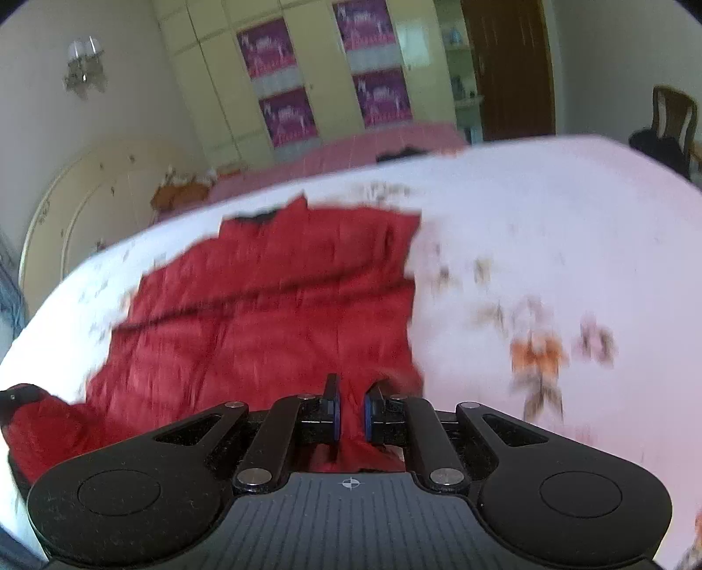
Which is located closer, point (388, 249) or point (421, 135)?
point (388, 249)

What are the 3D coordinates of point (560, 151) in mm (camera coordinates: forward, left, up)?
(575, -468, 343)

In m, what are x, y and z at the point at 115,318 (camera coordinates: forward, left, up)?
(0.487, 0.434, -0.028)

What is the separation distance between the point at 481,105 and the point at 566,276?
2802 mm

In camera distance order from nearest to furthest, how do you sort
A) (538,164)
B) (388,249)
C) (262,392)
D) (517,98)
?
(262,392) < (388,249) < (538,164) < (517,98)

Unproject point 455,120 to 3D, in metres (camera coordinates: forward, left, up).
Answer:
(2.181, -0.800, 1.421)

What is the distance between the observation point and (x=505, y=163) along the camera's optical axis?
0.571 metres

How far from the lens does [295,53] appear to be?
71.52 inches

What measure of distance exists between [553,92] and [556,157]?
8.948 ft

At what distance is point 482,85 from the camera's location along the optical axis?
2.223m

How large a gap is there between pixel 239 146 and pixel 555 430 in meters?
2.690

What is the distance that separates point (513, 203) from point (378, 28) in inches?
84.48

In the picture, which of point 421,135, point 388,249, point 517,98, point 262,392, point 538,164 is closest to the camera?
point 262,392

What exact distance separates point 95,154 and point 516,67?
10.486 ft

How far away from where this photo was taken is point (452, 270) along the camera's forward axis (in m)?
0.372

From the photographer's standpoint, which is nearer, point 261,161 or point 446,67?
point 446,67

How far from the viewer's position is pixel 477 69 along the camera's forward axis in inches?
83.99

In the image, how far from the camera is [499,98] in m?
2.288

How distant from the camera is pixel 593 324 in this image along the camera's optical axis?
260 mm

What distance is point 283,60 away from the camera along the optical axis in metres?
1.851

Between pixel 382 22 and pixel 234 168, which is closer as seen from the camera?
pixel 382 22

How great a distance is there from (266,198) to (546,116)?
9.964ft

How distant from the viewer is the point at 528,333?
0.905 ft
